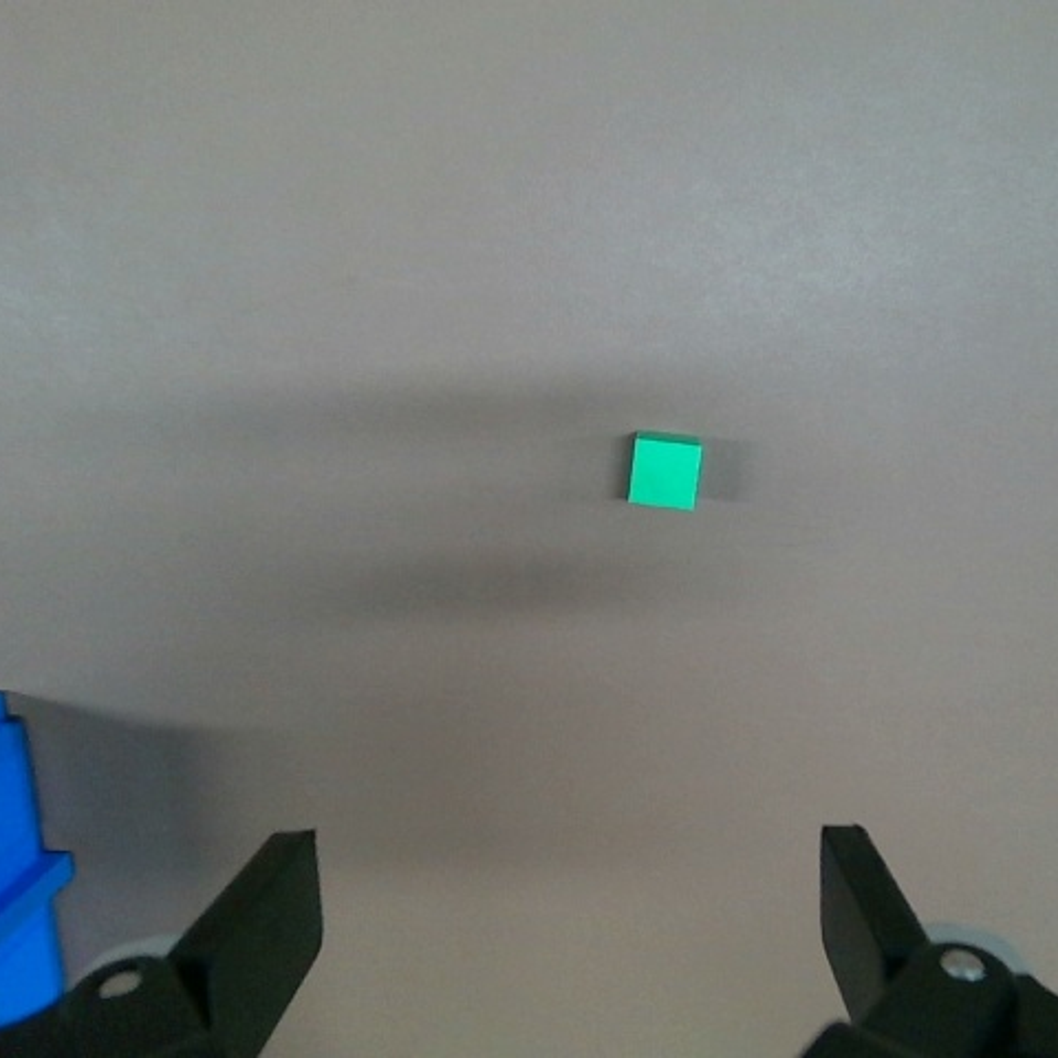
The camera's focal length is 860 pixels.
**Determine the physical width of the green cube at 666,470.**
Roughly 0.038 m

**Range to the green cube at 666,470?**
Roughly 0.455 m

